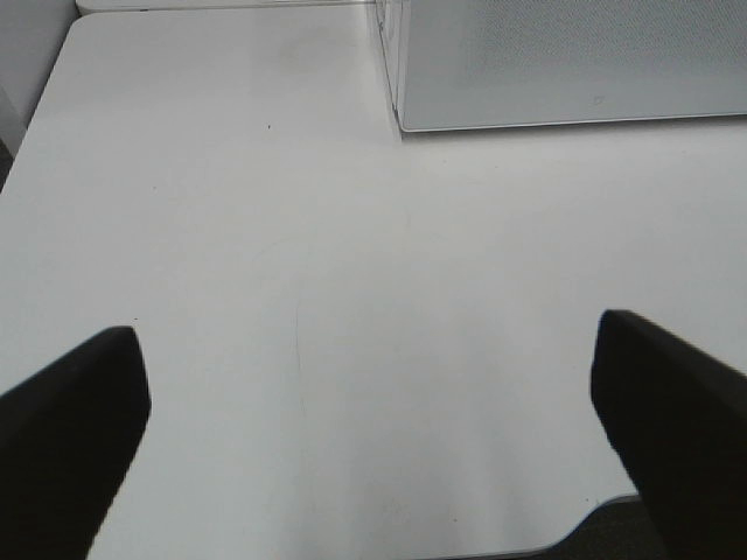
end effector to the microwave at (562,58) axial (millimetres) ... 388
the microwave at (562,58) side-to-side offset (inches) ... right by 6.2
